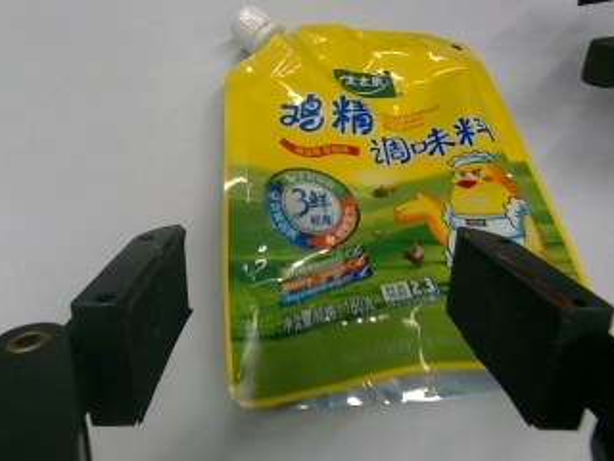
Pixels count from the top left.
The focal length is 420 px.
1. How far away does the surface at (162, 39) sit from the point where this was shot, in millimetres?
It's 228 millimetres away.
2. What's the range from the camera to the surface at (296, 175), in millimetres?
Roughly 184 millimetres.
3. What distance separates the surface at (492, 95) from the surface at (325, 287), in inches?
Around 5.9 inches.
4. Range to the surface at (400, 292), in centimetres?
15.0 centimetres, roughly.
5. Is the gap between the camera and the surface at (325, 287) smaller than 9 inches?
yep
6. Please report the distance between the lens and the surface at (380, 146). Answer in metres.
Around 0.207 metres.
